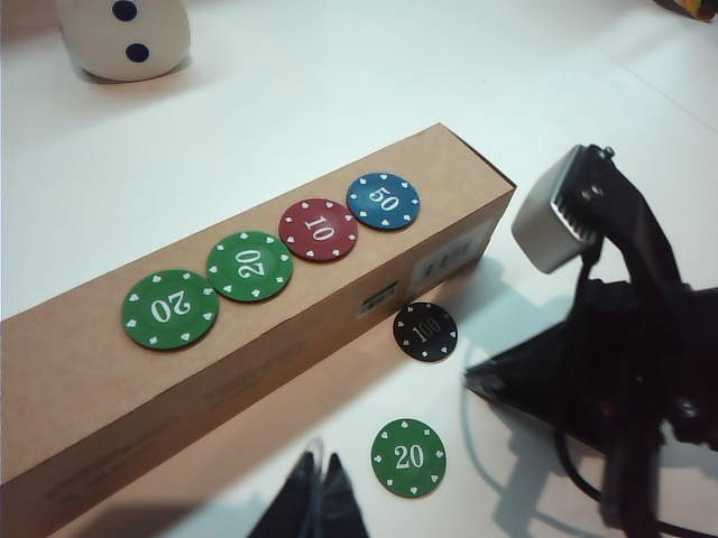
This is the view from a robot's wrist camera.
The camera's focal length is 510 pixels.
closer to camera: the spot at pixel column 375, row 353 or the spot at pixel column 222, row 243?
Answer: spot at pixel column 222, row 243
closer to camera: the spot at pixel column 423, row 201 or the spot at pixel column 76, row 465?
Answer: spot at pixel column 76, row 465
closer to camera: the spot at pixel column 150, row 123 or the spot at pixel column 189, row 241?
Answer: spot at pixel column 189, row 241
